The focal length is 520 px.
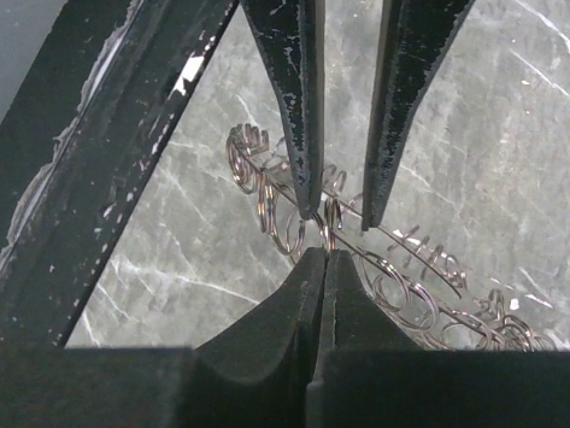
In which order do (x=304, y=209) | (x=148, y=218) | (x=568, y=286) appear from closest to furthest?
(x=304, y=209), (x=568, y=286), (x=148, y=218)

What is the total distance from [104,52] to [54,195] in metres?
0.108

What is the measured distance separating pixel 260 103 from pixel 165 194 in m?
0.091

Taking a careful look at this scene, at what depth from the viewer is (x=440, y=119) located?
333 millimetres

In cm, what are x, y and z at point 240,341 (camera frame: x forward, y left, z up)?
(8.5, 0.7, -2.0)

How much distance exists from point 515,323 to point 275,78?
260 mm

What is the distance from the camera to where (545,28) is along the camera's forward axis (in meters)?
0.323

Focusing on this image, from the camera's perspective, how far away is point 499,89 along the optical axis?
1.070 feet

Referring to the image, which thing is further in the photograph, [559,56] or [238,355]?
[559,56]

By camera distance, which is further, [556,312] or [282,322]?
[556,312]

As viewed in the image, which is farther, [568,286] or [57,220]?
[57,220]

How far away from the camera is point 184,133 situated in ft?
1.226

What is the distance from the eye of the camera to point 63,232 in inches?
15.15

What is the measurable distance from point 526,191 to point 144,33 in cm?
28.7

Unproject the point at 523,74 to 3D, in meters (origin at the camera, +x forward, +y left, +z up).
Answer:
(0.323, -0.156, 0.092)

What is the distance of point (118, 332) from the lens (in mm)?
370

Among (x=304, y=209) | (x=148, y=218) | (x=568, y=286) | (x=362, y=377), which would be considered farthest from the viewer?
(x=148, y=218)

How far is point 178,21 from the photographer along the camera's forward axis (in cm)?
38.1

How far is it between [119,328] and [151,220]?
76 mm

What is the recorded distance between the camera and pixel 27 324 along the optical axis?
0.384 m

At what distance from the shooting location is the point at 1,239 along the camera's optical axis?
391 mm

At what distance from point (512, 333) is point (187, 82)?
0.901 feet

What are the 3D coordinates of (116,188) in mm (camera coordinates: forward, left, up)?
(380, 116, 18)
